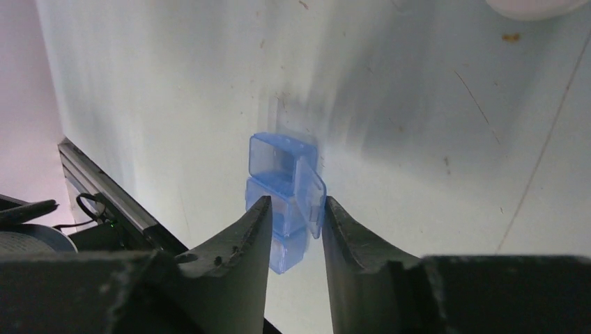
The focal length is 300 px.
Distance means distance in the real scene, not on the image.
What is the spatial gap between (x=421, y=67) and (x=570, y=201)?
7.4cm

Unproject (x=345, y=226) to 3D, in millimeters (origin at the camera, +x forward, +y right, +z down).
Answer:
(101, 16, 20)

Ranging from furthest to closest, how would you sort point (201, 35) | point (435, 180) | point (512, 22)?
point (201, 35), point (435, 180), point (512, 22)

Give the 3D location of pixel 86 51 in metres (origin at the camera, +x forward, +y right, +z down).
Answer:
(0.381, -0.272, -0.151)

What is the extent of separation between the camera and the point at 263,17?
7.03 inches

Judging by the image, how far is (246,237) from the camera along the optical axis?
0.092 m

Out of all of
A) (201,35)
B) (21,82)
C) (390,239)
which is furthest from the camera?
(21,82)

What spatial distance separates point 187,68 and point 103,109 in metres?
0.220

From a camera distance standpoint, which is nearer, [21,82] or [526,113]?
[526,113]

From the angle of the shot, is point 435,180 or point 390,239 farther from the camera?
point 390,239

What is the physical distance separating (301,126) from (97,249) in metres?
0.375

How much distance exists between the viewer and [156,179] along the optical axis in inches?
13.12

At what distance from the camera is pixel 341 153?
0.544 ft

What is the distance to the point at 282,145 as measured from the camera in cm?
17.9

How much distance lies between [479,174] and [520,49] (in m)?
0.049

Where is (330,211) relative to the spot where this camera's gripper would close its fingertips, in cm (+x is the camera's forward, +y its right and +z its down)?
(-3.1, 1.3, 0.0)

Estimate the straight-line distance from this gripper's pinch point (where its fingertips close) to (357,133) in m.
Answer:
0.047

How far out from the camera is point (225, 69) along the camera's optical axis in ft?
0.696

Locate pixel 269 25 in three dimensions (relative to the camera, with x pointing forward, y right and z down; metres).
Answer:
(0.177, -0.017, -0.085)

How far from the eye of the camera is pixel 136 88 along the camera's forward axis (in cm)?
31.1

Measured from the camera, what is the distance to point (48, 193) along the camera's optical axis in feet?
2.045

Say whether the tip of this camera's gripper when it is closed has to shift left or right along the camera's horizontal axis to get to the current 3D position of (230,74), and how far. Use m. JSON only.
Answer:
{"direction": "left", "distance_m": 0.047}

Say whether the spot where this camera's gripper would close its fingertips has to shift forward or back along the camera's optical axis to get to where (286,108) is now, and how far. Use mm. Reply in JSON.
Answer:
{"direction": "forward", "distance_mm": 35}

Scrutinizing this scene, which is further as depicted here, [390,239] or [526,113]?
[390,239]

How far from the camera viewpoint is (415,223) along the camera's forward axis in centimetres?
14.7

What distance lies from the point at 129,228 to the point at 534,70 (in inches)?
17.71

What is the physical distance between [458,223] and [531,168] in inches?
1.45
